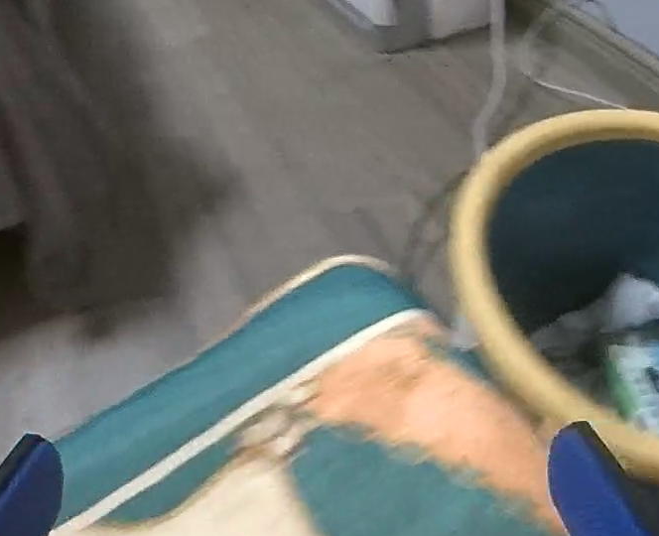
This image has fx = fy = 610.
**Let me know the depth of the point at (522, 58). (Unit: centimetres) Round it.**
92

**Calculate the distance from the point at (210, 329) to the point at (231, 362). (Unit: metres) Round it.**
0.34

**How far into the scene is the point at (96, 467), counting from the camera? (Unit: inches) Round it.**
11

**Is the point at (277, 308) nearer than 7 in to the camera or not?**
no

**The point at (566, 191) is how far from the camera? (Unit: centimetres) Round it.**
40

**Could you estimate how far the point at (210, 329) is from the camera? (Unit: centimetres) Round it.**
65

